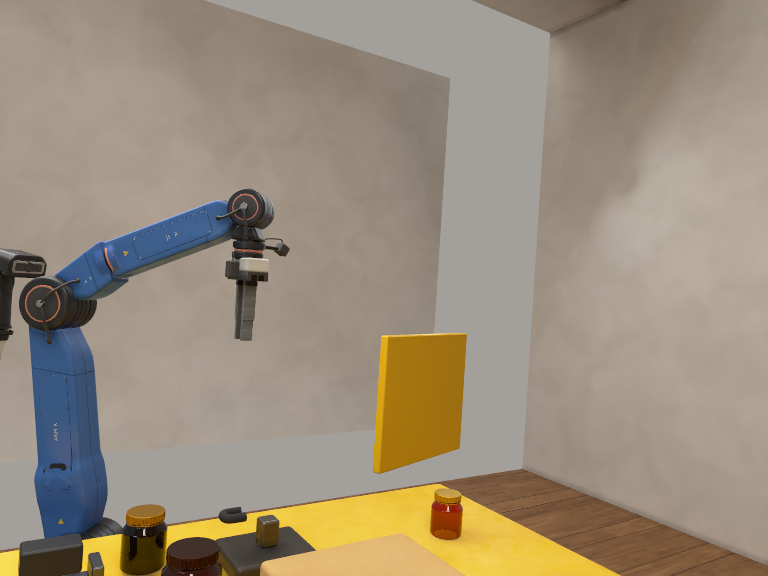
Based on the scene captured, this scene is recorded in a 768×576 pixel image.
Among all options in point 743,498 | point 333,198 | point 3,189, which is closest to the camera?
point 743,498

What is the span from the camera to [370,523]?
4.294 ft

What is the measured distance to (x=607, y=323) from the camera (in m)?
3.749

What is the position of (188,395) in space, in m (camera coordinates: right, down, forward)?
(-1.430, 0.786, 4.307)

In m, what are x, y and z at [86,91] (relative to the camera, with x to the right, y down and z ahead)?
(-1.963, -1.296, 3.884)

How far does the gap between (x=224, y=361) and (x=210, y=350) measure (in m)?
0.139

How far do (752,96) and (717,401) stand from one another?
5.310 feet

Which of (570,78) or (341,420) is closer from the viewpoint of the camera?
(570,78)

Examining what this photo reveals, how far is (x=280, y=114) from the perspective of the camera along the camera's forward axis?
4619 mm

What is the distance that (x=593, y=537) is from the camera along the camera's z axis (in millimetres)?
3116

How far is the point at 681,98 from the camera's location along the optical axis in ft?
11.200

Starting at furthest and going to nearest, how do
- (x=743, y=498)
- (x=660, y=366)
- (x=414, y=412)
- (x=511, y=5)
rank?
(x=511, y=5) > (x=660, y=366) > (x=743, y=498) > (x=414, y=412)

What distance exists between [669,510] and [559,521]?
635mm

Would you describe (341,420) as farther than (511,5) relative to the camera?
Yes

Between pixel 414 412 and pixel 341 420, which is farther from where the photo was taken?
pixel 341 420

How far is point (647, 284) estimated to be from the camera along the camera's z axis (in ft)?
11.583

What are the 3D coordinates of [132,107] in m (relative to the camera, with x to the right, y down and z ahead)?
(-1.725, -1.238, 4.039)

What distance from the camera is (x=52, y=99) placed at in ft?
12.405

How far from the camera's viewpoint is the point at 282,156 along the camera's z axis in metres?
4.640

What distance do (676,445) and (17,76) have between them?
453.1 cm

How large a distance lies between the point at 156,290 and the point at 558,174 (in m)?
2.955

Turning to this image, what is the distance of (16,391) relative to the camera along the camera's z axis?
3.728 meters

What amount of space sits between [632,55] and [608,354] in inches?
74.37
